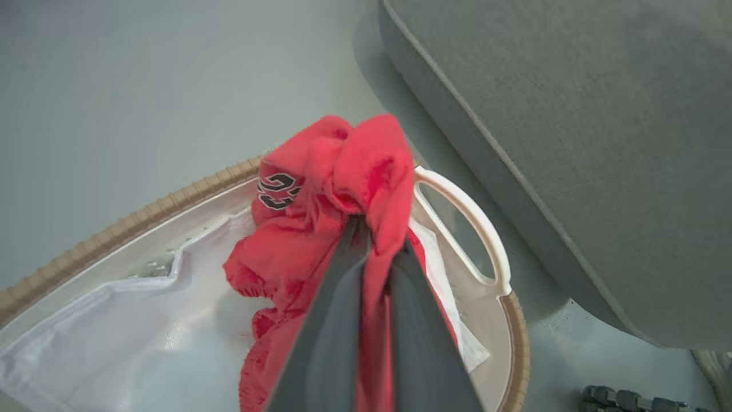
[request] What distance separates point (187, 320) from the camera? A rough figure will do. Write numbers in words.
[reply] two hundred three millimetres
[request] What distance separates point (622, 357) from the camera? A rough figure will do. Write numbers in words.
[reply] four hundred thirty-four millimetres
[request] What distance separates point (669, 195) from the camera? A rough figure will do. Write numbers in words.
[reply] two hundred ten millimetres
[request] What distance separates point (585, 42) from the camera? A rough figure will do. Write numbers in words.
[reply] two hundred six millimetres
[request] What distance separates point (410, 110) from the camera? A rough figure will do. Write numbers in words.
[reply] four hundred twenty-six millimetres
